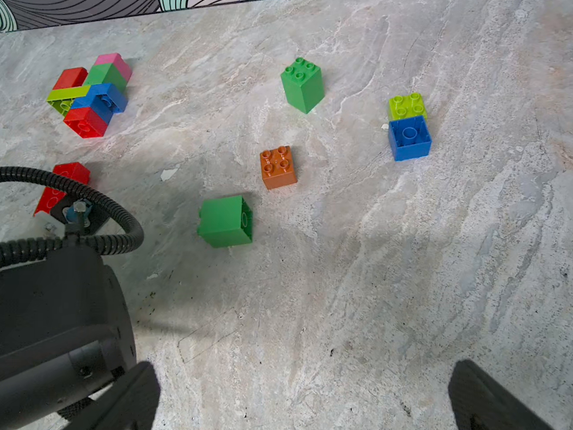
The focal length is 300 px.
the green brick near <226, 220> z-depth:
10.6 inches
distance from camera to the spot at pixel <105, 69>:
16.4 inches
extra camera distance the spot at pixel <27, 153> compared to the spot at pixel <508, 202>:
6.0 inches
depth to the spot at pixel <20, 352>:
4.6 inches
